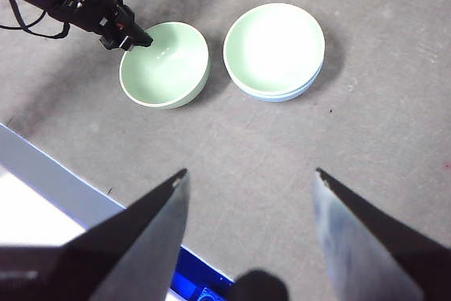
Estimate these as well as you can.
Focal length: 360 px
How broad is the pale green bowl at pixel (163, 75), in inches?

5.3 inches wide.

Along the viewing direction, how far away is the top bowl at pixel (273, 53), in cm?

It's about 54.9 centimeters away.

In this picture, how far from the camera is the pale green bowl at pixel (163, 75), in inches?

That's 22.0 inches.

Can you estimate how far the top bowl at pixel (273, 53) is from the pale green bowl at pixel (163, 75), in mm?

Roughly 174 millimeters in a straight line.

